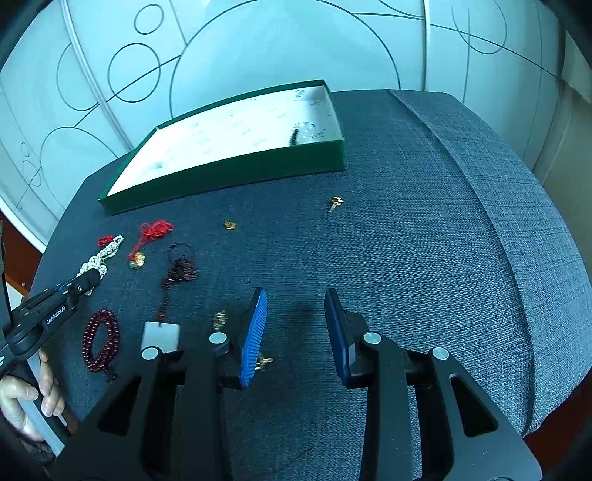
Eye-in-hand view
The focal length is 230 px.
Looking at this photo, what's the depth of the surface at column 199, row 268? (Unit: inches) It's 6.8 inches away.
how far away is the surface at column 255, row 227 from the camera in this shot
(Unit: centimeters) I'd say 18.6 centimeters.
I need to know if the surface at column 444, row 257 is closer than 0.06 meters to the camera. no
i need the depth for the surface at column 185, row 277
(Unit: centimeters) About 16.4 centimeters from the camera.
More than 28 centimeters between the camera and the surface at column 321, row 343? no
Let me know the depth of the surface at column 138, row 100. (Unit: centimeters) Its depth is about 35.0 centimeters.
